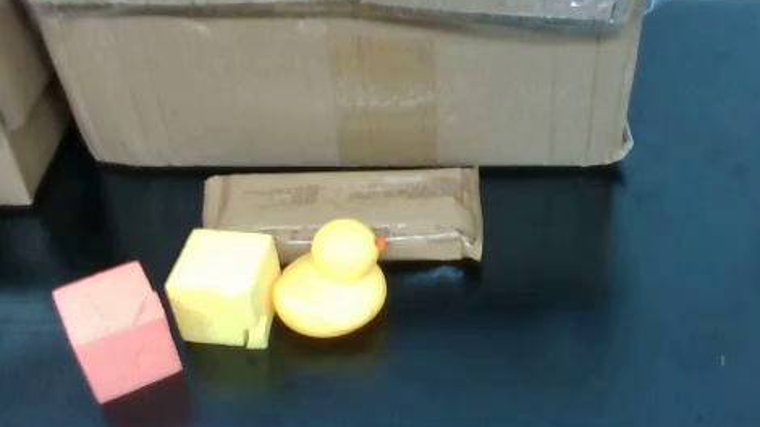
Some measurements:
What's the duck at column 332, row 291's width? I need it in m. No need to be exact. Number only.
0.05
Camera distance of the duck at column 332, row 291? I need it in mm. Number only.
430
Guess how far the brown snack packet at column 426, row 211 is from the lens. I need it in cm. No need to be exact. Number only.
47
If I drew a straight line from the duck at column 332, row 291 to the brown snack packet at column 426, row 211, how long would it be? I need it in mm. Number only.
64
